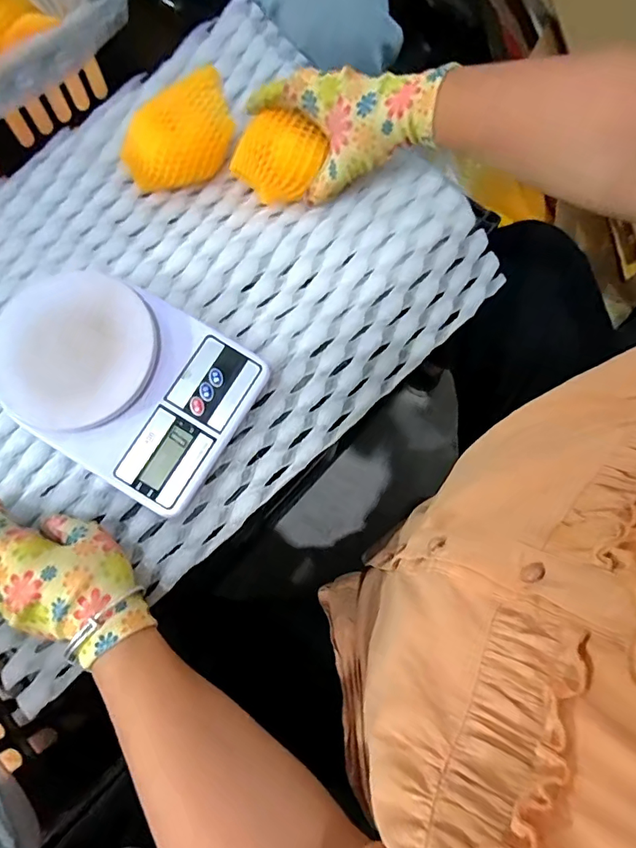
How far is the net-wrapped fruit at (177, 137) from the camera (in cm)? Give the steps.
Endpoints: (198, 67), (198, 186)
Physical size: about 11.1 cm
Apparent size = 186 - 67 = 119 px
Focal length: about 470 px
Depth = focal length * physical size / apparent size = 470 * 11.1 / 119 = 43.8 cm
